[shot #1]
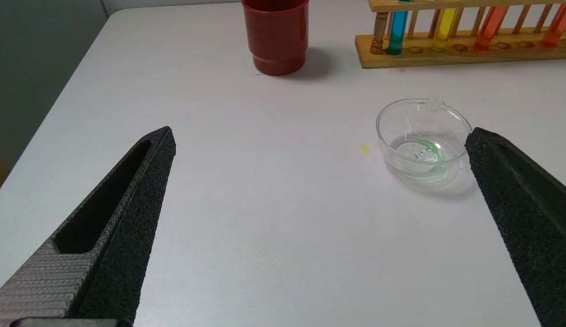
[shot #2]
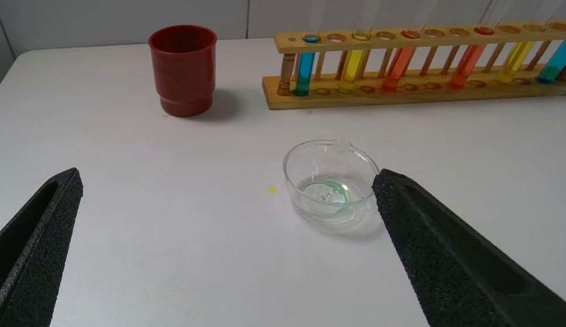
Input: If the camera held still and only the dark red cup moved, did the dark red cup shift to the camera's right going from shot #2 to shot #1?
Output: yes
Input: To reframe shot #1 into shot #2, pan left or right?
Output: right
